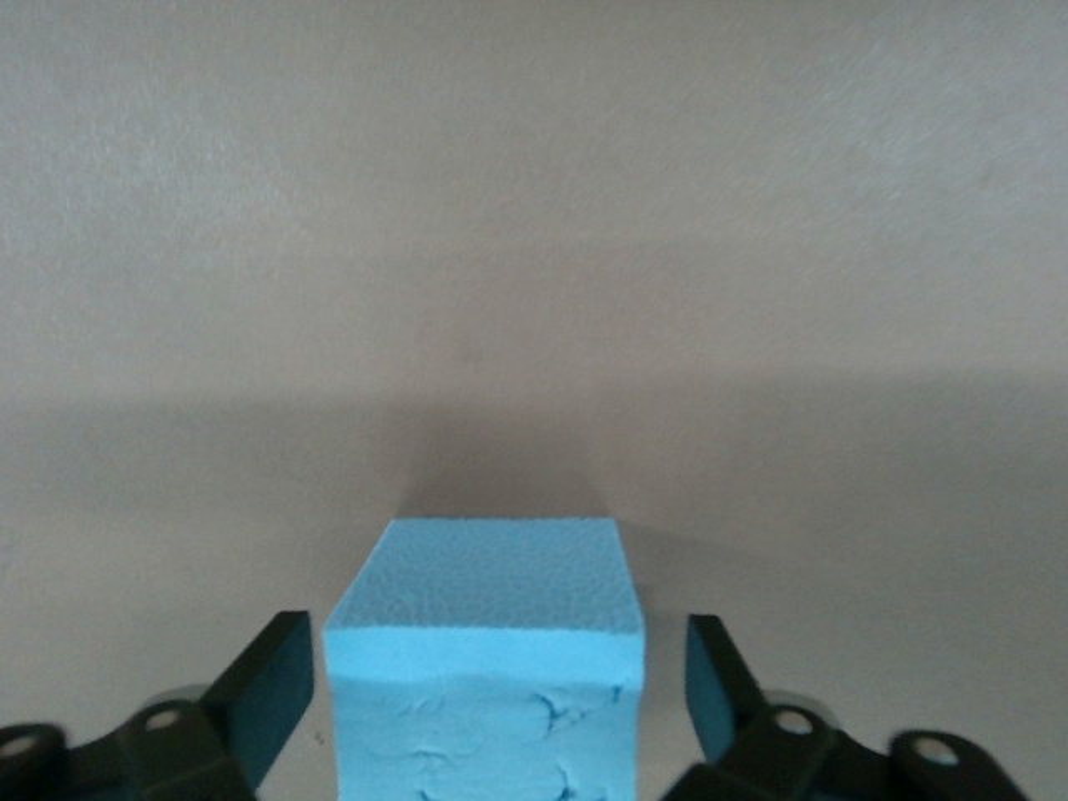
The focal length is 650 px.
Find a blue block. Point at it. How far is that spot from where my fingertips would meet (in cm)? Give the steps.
Where the fingertips would meet: pixel (498, 652), depth ~ 16.4 cm
Blue block: pixel (488, 638), depth ~ 11.4 cm
Forward = object depth - fingertip depth = 11.4 - 16.4 = -5.0 cm
Right of the fingertips ~ 0.1 cm
Down from the fingertips ~ -2.1 cm
Distance = sqrt(forward**2 + right**2 + down**2) = sqrt((-5.0)**2 + 0.1**2 + (-2.1)**2) = 5.4 cm
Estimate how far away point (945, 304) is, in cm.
16.0
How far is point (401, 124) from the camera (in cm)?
15.5
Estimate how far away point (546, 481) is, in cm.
17.0
